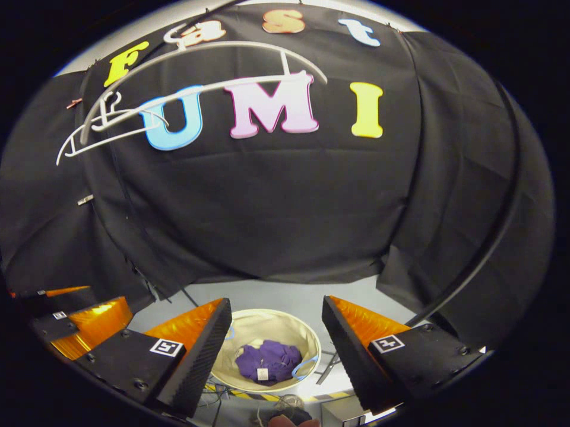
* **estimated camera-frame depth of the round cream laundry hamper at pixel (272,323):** 51 centimetres
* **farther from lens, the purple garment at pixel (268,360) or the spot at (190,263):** the spot at (190,263)
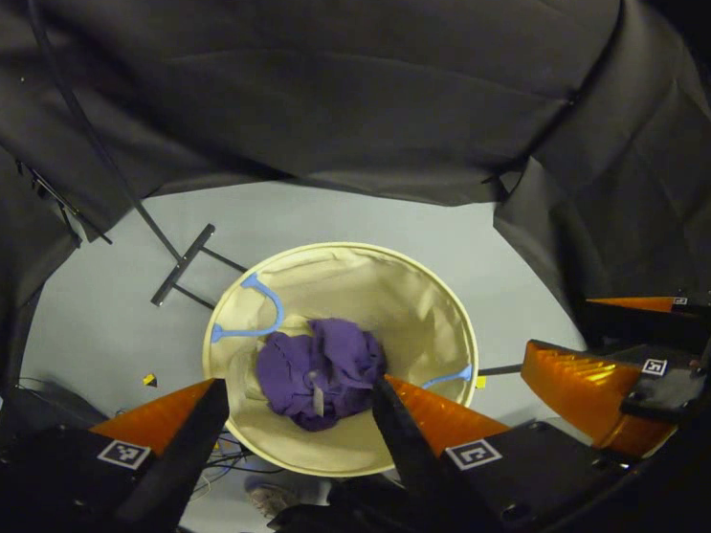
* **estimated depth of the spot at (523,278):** 112 centimetres
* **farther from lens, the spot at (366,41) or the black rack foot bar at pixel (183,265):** the black rack foot bar at pixel (183,265)
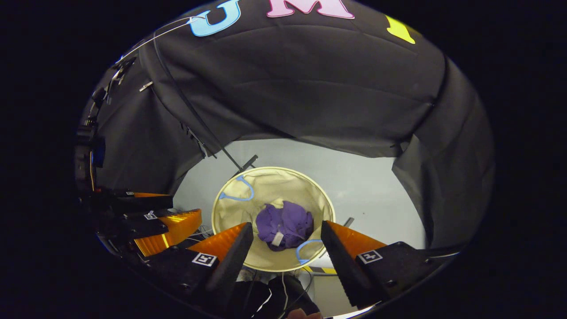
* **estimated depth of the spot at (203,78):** 57 centimetres
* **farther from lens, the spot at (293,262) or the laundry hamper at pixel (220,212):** the laundry hamper at pixel (220,212)
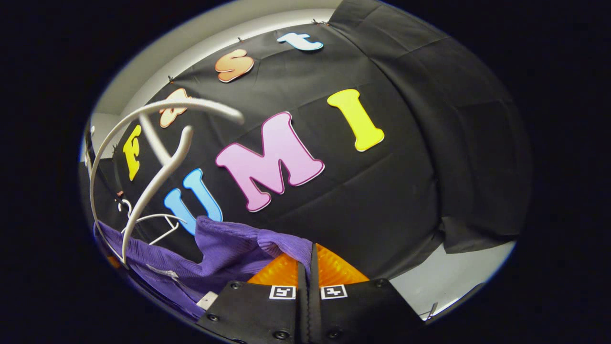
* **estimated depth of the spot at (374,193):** 60 centimetres
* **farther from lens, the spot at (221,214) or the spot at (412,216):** the spot at (412,216)
